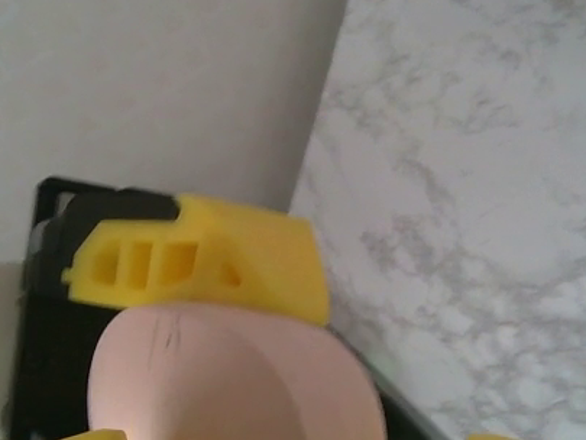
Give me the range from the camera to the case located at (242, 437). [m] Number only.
0.087

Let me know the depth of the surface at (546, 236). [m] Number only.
0.430

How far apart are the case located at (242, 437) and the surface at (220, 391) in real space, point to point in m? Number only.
0.008

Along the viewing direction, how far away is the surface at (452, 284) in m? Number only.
0.505

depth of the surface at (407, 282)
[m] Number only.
0.555

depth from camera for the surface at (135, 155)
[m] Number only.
0.701

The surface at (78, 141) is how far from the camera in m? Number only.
0.664

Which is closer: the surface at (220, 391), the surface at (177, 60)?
surface at (220, 391)

